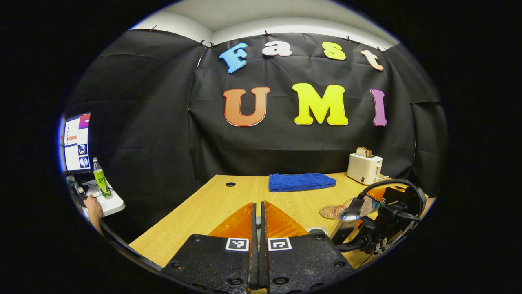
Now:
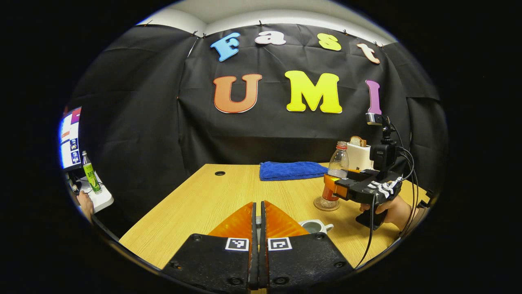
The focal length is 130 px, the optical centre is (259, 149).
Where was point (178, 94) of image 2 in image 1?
[189, 105]
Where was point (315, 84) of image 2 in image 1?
[321, 96]
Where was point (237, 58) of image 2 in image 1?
[245, 70]
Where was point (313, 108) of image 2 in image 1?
[320, 121]
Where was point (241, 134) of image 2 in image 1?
[251, 147]
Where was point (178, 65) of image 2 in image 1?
[188, 76]
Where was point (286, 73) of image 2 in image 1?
[293, 86]
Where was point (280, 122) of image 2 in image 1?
[289, 135]
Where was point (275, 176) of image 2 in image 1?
[284, 187]
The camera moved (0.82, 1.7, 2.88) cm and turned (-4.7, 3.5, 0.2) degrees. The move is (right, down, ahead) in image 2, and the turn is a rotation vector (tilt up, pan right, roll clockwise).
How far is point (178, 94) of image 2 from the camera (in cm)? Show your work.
Match in image 1: (189, 105)
Lens distortion: too large to triangulate
Depth by eye ~ 69.8 cm
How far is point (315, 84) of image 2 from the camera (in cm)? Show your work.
Match in image 1: (321, 96)
Lens distortion: too large to triangulate
Depth by eye ~ 62.4 cm
